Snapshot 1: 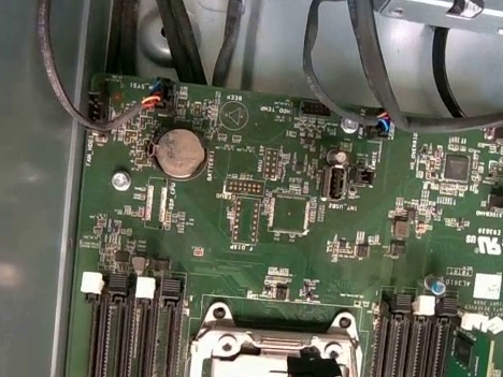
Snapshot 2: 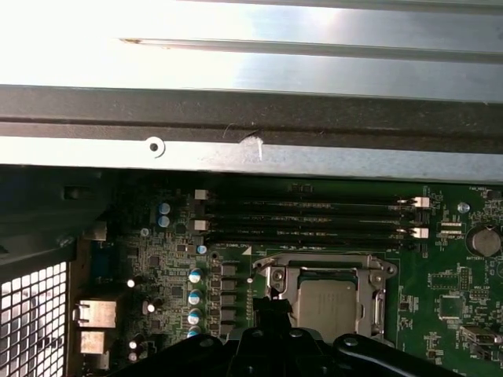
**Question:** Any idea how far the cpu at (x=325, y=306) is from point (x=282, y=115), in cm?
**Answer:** approximately 17.7 centimeters

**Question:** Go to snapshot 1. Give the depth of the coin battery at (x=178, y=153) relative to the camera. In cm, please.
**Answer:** approximately 17.9 centimeters

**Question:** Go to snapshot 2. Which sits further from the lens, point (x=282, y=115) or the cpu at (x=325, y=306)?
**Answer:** the cpu at (x=325, y=306)

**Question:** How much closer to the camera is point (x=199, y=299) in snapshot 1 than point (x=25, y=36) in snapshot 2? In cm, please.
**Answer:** 6.0 centimeters

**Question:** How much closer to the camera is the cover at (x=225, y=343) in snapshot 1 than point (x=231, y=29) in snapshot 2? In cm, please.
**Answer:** 6.6 centimeters

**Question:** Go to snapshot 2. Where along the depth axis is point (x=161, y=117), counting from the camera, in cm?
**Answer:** approximately 7.2 centimeters

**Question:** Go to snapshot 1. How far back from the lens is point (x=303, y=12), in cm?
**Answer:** approximately 20.0 centimeters

